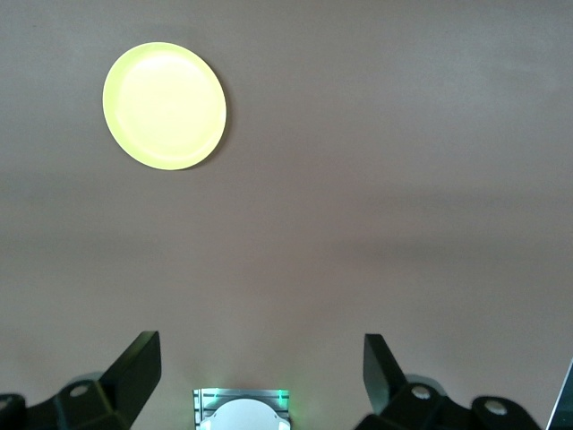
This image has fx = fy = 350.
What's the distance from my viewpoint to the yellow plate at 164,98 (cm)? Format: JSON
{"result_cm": 52.9}
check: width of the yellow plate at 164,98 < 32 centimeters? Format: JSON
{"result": true}
